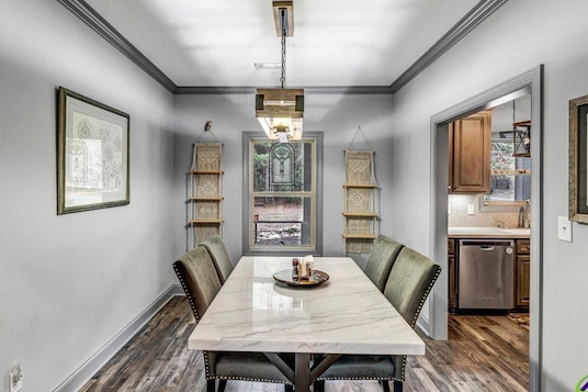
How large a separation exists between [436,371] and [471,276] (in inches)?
53.3

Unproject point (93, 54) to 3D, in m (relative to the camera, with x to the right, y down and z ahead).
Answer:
(-1.47, -1.04, 2.37)

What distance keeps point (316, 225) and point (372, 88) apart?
183 cm

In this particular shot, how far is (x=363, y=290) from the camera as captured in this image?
2100 mm

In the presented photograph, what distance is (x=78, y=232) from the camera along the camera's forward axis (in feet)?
7.26

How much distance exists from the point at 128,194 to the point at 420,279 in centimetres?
248

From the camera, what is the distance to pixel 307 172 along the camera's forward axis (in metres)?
4.33

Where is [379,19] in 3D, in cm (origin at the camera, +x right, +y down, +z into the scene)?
(61, -127, 241)

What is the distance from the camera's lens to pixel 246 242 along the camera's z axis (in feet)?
13.9

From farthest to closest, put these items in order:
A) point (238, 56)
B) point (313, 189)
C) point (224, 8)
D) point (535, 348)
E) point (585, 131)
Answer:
point (313, 189) → point (238, 56) → point (224, 8) → point (535, 348) → point (585, 131)

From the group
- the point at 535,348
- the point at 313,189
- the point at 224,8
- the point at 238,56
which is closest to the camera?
the point at 535,348

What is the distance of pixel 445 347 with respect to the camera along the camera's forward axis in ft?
9.79

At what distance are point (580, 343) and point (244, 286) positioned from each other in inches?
67.8

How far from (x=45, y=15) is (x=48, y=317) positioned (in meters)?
1.78

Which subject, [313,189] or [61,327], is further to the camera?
[313,189]

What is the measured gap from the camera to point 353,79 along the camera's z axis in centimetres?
383

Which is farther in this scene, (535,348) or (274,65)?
(274,65)

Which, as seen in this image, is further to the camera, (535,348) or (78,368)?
(78,368)

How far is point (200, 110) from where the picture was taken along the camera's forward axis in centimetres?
415

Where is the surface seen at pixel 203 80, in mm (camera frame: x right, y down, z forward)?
(-1063, -1352, 3854)

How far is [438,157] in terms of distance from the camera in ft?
10.1

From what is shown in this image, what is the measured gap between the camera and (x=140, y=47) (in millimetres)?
2907

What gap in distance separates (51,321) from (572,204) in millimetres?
2867
